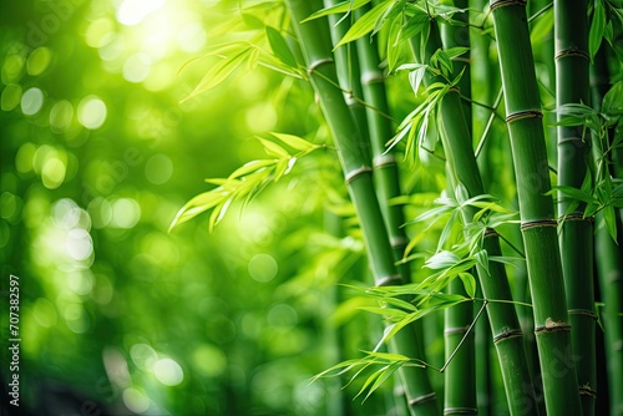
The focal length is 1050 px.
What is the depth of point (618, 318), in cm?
214.4
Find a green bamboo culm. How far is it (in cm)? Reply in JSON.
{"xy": [379, 142], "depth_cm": 214.3}
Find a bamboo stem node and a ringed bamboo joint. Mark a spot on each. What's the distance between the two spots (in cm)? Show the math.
Bamboo stem node: pixel (538, 224), depth ≈ 171.7 cm
Ringed bamboo joint: pixel (523, 115), depth ≈ 173.3 cm
Difference across the image ≈ 18.2 cm
Depth difference = 173.3 − 171.7 = 1.6 cm
Straight-line distance = √(difference across the image² + depth difference²) = √(18.2² + 1.6²) = 18.3 cm
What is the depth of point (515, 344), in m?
1.801
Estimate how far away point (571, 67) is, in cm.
185.3
